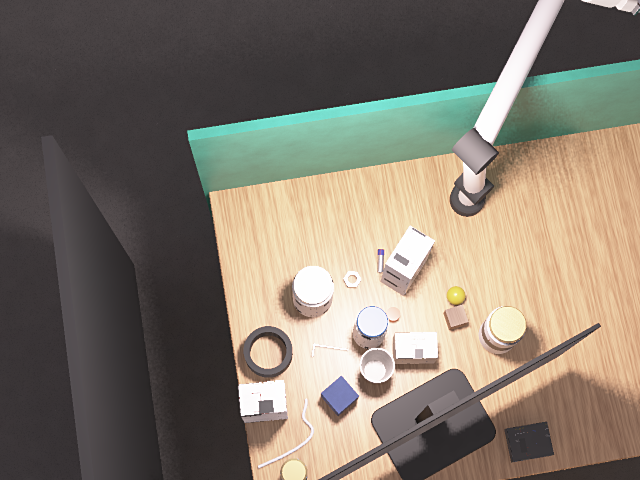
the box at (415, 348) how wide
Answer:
0.06 m.
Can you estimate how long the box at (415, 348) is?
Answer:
0.09 m.
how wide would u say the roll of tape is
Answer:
0.10 m.
